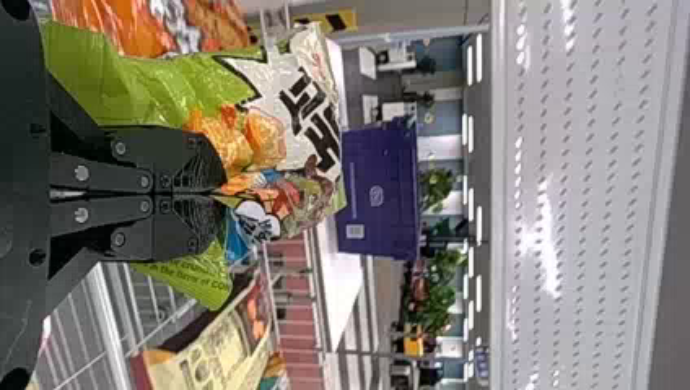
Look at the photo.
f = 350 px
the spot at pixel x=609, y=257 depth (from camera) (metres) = 0.43
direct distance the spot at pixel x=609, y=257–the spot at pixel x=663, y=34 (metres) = 0.25
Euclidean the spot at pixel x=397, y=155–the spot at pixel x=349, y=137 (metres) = 0.19
